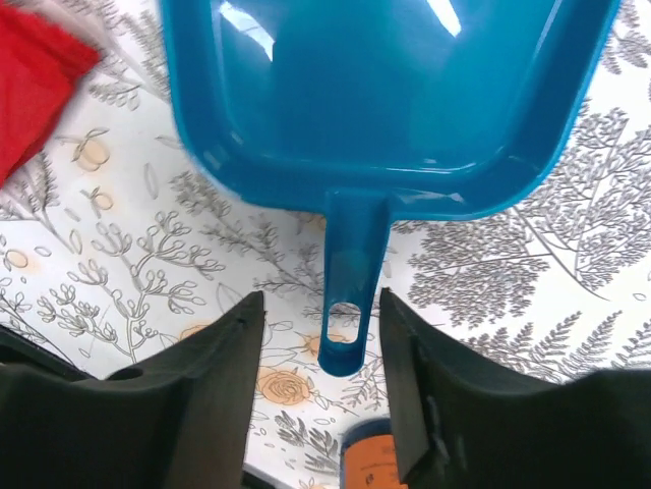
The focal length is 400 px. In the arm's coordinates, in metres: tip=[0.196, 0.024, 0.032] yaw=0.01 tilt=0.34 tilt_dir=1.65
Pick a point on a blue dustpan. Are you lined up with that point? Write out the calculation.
Blue dustpan: pixel (367, 114)
Where the gripper would land: (322, 289)
Gap right in the picture ≈ 0.016 m
Gap up in the picture ≈ 0.063 m
Picture right, in the arm's axes = (cos(yaw), sin(yaw)) = (cos(0.01), sin(0.01)) = (1.000, 0.010)
Picture up, in the arm's axes = (-sin(yaw), cos(yaw)) = (-0.010, 1.000)
Move = gap right · picture right + gap up · picture up = 0.016 · (1.000, 0.010) + 0.063 · (-0.010, 1.000) = (0.015, 0.063) m
Goal = tip + move = (0.196, 0.024) + (0.015, 0.063) = (0.211, 0.087) m
Distance to move = √(0.015² + 0.063²) = 0.065 m
Lined up (within 0.02 m)? 0.065 ≥ 0.02, so no
